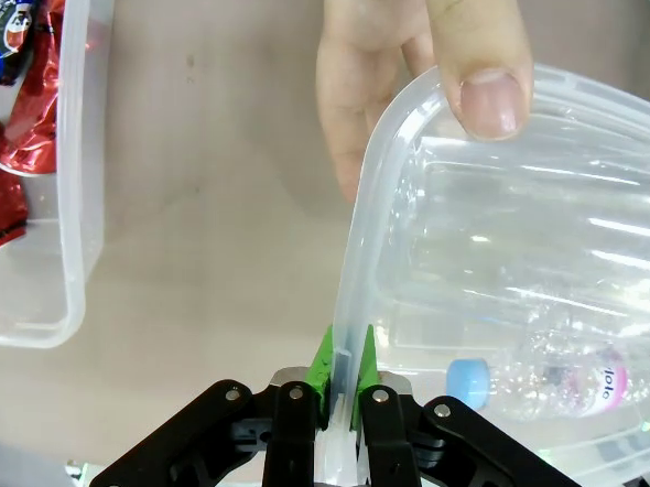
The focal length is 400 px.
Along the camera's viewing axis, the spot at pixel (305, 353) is thirty-four centimetres out.
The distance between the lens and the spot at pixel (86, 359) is thirty-two centimetres.
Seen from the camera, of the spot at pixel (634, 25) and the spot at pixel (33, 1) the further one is the spot at pixel (634, 25).
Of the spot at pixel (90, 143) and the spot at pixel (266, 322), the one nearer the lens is the spot at pixel (90, 143).
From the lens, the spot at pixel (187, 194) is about twenty-eight centimetres away.
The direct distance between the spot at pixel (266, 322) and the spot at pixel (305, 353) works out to five centimetres.
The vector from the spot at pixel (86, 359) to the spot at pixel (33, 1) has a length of thirty-one centimetres.
